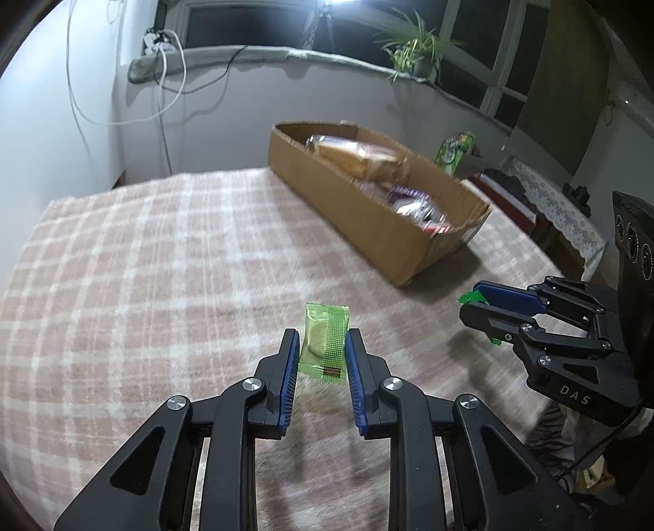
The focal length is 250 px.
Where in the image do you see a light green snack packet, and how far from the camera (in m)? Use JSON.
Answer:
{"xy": [325, 343], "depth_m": 0.117}

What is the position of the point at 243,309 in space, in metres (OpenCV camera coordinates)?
(-0.054, 0.026, 0.167)

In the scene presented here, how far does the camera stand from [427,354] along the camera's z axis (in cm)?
16.5

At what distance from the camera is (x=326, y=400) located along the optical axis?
0.436 feet

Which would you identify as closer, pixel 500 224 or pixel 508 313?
pixel 508 313

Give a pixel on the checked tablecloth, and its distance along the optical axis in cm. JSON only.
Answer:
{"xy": [164, 266], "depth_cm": 17.5}

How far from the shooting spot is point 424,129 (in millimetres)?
744

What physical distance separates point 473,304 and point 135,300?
0.769ft

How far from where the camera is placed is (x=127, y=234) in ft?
0.620

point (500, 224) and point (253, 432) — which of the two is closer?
point (253, 432)

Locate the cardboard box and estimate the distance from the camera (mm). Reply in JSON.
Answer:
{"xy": [360, 213], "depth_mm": 205}

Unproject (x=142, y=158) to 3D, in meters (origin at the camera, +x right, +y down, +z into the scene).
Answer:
(-0.500, -0.314, 0.515)

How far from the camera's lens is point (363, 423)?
0.066m

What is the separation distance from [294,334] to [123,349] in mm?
121

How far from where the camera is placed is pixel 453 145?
0.764 metres

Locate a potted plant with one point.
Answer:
(413,53)

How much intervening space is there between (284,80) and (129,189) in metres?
0.503

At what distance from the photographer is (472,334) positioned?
7.26 inches

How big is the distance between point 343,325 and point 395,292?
0.096 meters

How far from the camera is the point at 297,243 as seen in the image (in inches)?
8.80
